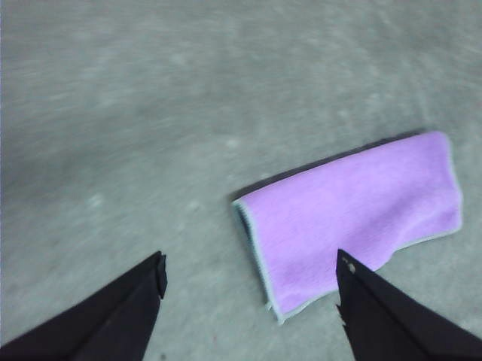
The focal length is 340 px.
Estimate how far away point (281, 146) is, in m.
0.337
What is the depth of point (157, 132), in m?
0.299
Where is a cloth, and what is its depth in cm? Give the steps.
Pixel: (388, 197)
Opposite edges: (333, 161), (376, 268)
Size in the image = √((376 − 333)² + (268 − 161)²) = 115 px
Real size ≈ 11.5 cm
Distance from the camera = focal length × real size ÷ size in the image = 340 × 11.5 ÷ 115 = 34.0 cm
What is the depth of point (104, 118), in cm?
28.6
